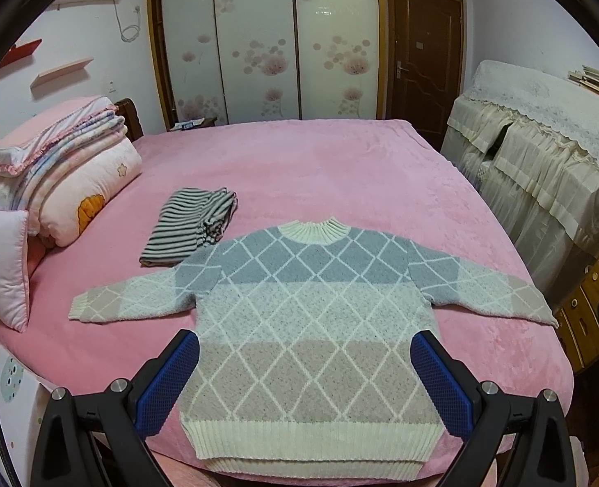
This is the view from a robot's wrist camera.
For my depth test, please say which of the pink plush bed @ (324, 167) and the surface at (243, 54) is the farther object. the surface at (243, 54)
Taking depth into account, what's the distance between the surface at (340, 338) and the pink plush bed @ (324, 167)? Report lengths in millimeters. 689 mm
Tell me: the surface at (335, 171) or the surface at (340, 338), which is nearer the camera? the surface at (340, 338)
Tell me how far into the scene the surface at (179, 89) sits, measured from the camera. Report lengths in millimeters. 2018 mm
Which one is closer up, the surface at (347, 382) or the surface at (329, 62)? the surface at (347, 382)
